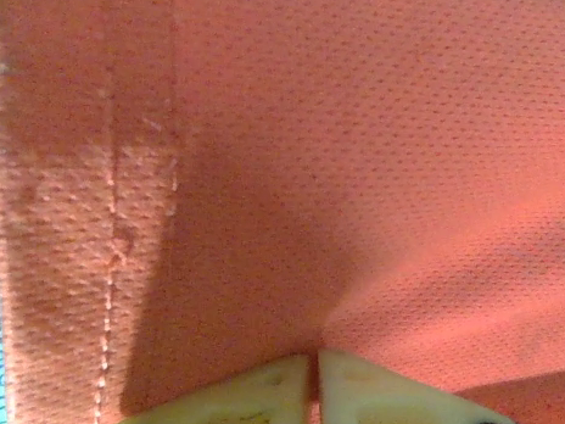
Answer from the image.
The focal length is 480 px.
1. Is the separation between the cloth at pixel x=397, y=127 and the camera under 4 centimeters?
nope
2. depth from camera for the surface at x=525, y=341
10.7 centimeters
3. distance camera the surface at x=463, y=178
8.2 centimeters
